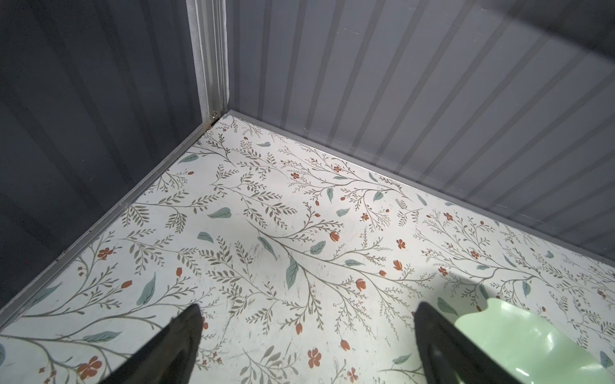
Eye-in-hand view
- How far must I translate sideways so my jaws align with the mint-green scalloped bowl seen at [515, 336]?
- 25.9 cm to the right.
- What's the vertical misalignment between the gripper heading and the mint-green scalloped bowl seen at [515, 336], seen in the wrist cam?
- 18.1 cm down.
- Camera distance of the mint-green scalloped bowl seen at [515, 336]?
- 26.6 cm.
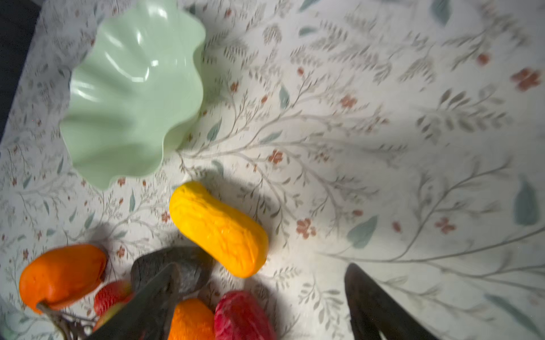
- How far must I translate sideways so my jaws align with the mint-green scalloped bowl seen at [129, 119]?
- 20.2 cm to the left.
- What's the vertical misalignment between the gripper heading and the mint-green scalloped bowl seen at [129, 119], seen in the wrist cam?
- 1.5 cm up.
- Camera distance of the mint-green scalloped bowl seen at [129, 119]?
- 29.4 cm.
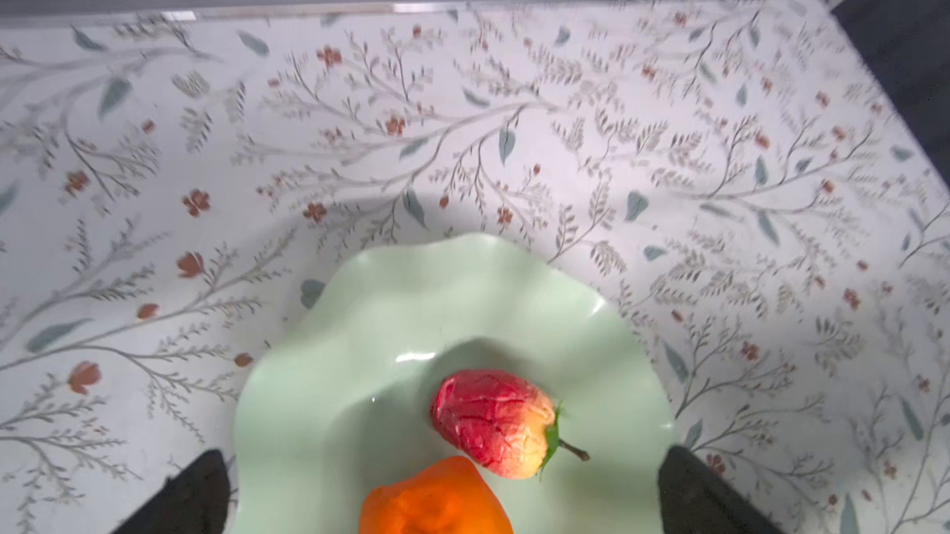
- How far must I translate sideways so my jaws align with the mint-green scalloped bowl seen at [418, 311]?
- 1.2 cm to the left.
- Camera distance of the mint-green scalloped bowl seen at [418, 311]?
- 25.7 cm.
